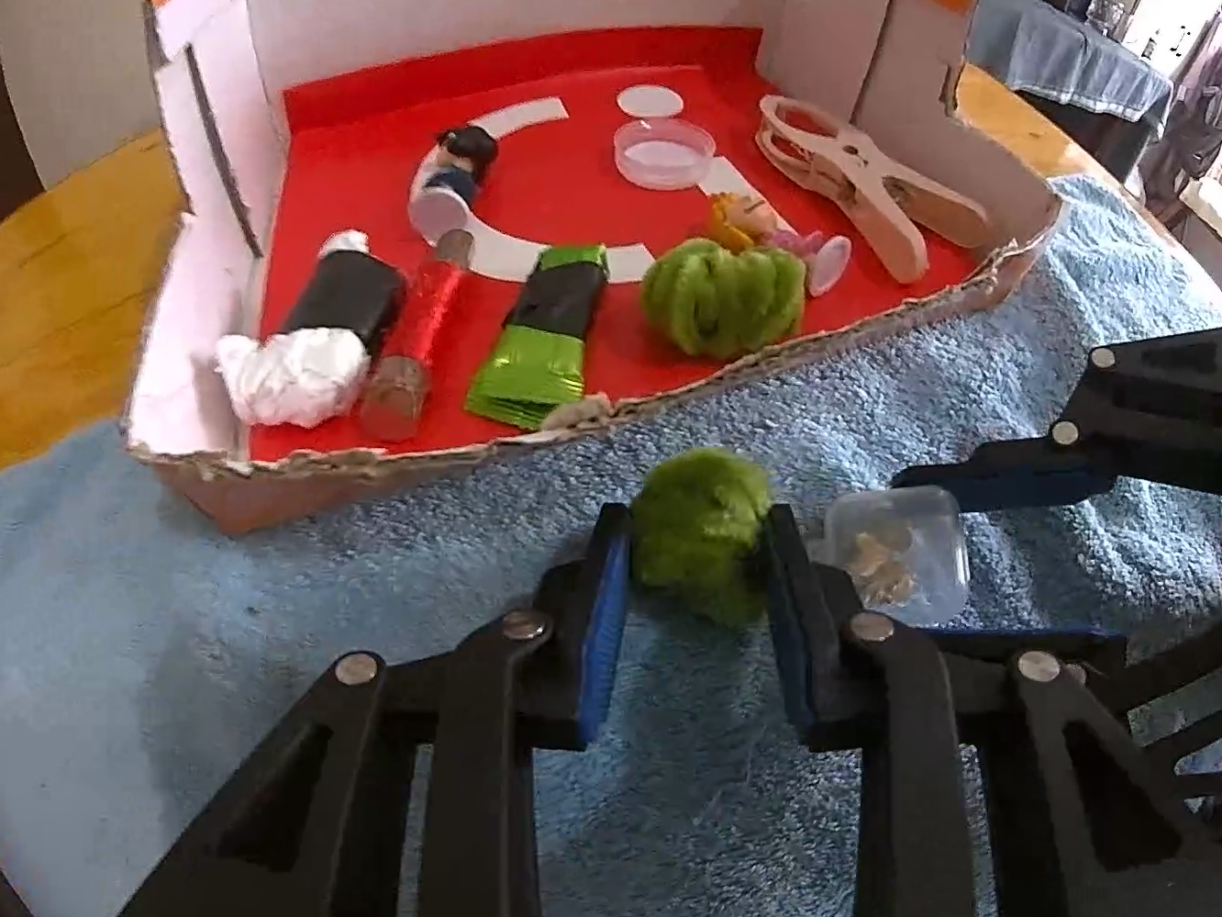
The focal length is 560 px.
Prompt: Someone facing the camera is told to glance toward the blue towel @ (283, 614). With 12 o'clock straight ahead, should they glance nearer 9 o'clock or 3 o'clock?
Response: 3 o'clock

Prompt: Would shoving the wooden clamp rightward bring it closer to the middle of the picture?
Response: no

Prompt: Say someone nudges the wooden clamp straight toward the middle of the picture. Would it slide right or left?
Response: left

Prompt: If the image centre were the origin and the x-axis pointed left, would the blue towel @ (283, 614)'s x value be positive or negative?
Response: positive

